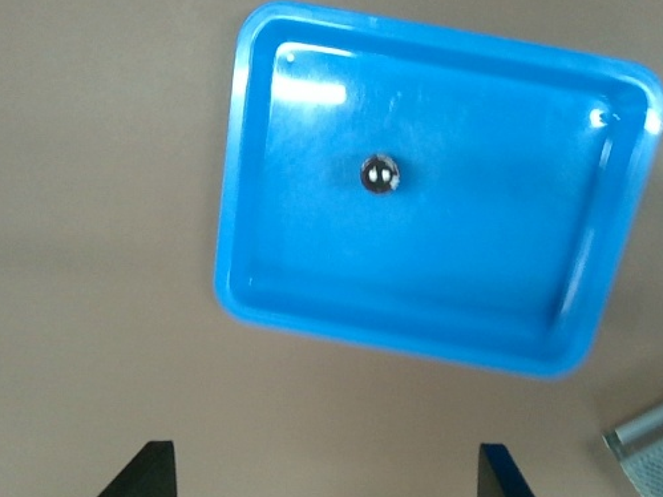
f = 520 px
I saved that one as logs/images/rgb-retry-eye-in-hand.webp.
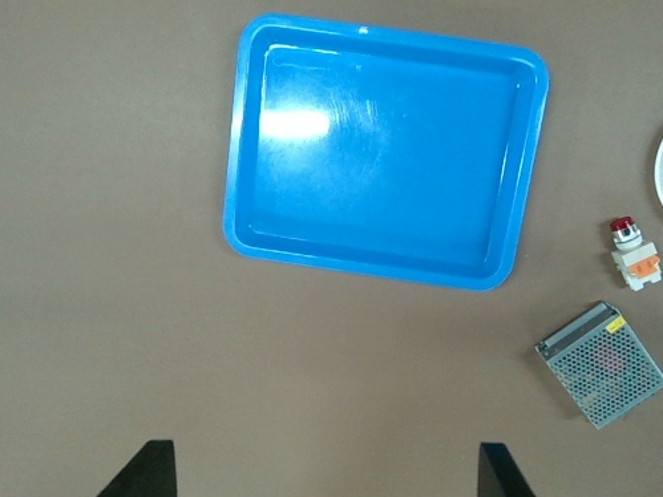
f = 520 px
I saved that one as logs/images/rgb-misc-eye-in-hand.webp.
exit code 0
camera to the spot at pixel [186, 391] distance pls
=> 66.7 centimetres
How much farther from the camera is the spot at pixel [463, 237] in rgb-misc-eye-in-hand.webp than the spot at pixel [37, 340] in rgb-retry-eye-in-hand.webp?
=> 8.1 centimetres
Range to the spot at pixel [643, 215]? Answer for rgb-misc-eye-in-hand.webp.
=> 57.8 centimetres
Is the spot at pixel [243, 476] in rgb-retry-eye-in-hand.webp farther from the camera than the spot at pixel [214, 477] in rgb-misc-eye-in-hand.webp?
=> No
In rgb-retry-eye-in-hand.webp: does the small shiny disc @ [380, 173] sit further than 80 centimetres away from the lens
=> No
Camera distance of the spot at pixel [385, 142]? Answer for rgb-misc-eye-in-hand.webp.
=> 59.5 centimetres
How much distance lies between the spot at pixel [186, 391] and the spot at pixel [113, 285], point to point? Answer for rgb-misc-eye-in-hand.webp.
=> 16.3 centimetres
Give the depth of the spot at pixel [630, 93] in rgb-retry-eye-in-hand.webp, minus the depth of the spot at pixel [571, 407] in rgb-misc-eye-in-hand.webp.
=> -23.1 centimetres
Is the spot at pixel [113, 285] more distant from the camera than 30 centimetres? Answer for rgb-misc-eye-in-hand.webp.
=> Yes
